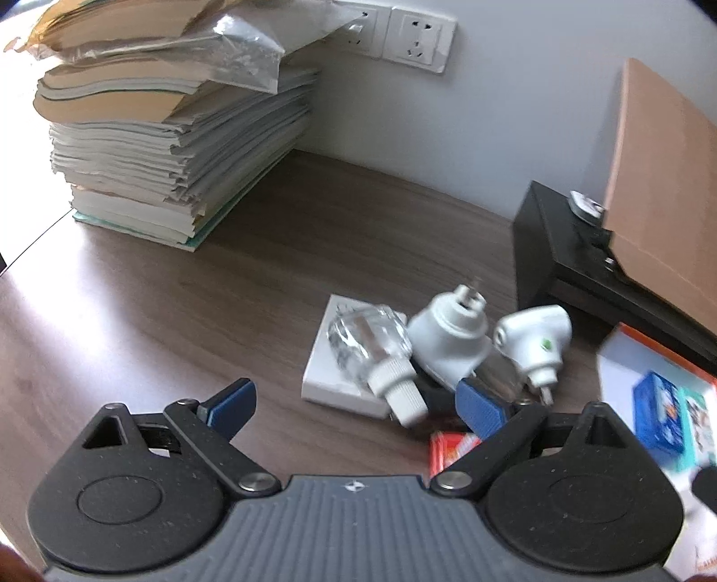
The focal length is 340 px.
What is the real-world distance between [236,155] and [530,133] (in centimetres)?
36.5

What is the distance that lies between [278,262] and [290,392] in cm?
13.1

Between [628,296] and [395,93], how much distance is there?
0.377 metres

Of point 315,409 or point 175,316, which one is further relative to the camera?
point 175,316

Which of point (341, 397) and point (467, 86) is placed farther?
point (467, 86)

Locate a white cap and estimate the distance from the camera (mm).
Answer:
[399, 391], 180 mm

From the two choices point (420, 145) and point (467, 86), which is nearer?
point (467, 86)

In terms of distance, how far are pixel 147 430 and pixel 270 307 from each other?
186 mm

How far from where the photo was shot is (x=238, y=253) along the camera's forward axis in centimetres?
29.8

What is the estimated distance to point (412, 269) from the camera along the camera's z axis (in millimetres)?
326

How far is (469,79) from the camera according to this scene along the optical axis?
34.2 cm

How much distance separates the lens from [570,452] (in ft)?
0.203

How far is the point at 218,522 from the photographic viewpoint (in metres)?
0.047

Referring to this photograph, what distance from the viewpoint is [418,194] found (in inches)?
17.13

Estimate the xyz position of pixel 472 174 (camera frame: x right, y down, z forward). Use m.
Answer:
(0.162, -0.187, 0.431)

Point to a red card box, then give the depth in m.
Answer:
[448,447], 0.189 m

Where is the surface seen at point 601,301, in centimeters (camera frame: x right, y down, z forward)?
(24.9, -0.5, 27.7)

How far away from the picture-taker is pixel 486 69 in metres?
0.325

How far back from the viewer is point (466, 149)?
1.344 ft

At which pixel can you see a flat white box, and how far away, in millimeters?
(331, 381), 201 millimeters
